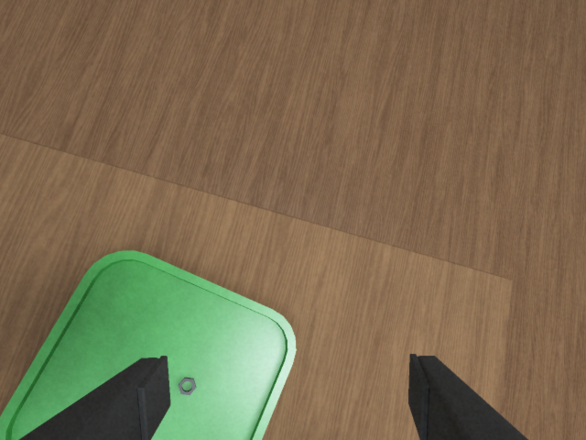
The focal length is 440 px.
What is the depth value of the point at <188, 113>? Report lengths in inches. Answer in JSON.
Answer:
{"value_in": 50.8}
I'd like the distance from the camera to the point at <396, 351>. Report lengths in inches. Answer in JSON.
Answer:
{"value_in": 16.8}
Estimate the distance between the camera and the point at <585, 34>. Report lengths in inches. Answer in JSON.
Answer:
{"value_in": 66.1}
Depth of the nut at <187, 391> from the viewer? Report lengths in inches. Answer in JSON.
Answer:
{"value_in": 14.8}
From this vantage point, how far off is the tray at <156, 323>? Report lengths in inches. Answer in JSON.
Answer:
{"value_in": 15.3}
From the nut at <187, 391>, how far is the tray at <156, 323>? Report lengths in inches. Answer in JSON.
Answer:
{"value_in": 2.5}
